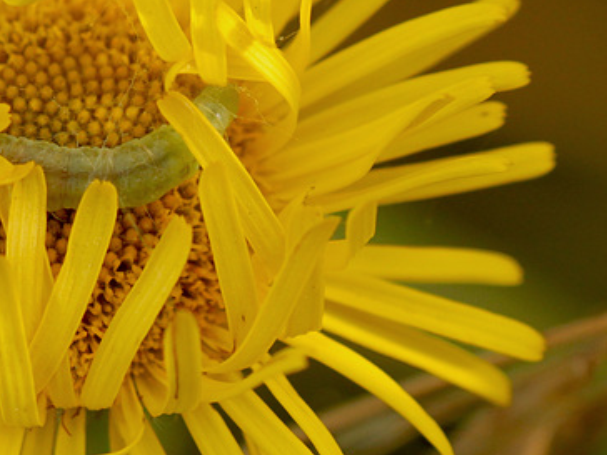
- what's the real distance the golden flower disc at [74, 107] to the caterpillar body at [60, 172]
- 0.003 m
